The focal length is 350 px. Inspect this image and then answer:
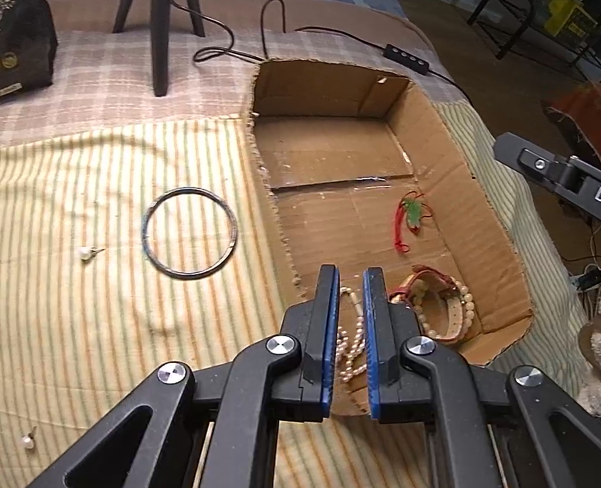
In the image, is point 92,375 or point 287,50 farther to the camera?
point 287,50

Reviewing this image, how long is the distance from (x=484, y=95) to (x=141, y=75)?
51.14 inches

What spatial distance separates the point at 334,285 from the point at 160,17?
28.7 centimetres

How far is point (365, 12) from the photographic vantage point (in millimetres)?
479

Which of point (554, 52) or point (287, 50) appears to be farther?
point (554, 52)

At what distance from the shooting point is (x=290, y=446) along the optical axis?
0.201 m

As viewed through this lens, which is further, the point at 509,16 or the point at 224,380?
the point at 509,16

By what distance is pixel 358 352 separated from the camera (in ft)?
0.754

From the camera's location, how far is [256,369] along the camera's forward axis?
7.7 cm

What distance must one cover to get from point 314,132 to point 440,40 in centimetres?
137.8

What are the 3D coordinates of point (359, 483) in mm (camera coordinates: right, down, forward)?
(32, 166, 198)

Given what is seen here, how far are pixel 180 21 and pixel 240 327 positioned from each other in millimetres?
354

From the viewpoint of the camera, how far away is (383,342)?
0.086 meters

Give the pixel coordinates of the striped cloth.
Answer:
[36,341]

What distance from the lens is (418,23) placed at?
1284 millimetres

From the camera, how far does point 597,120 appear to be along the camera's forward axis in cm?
104.6

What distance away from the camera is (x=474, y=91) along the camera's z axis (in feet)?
3.743

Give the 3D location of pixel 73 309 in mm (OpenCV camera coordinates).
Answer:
(-151, 49, 196)
